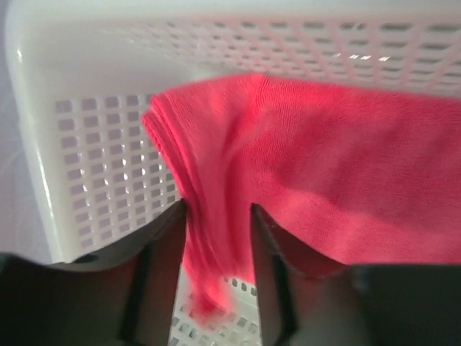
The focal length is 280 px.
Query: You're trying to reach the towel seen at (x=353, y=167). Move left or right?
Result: Hmm, right.
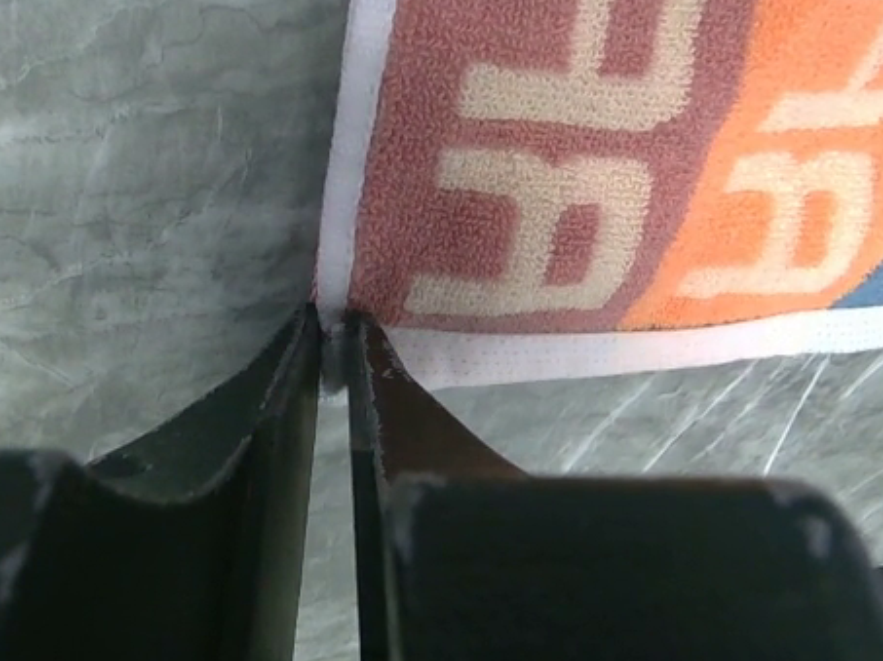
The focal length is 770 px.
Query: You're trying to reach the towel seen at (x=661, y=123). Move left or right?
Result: Hmm, right.
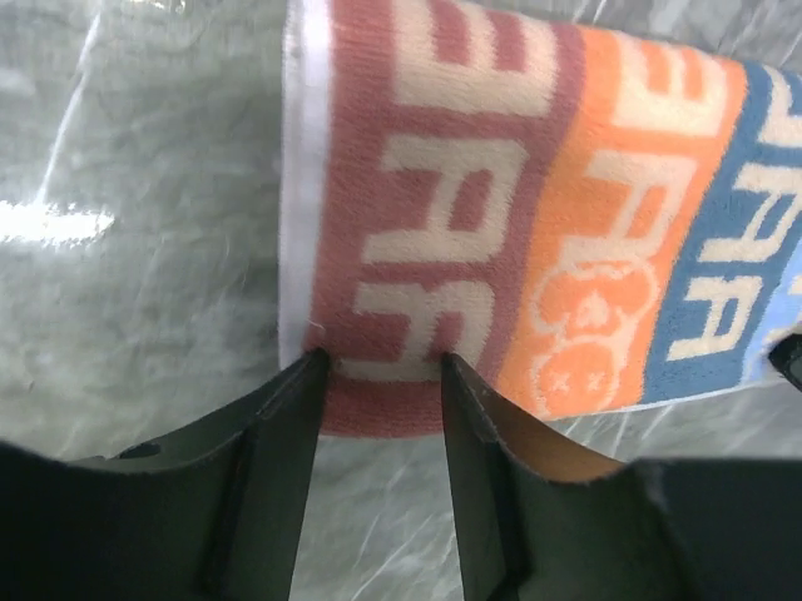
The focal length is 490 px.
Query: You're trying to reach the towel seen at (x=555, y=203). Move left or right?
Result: Hmm, right.
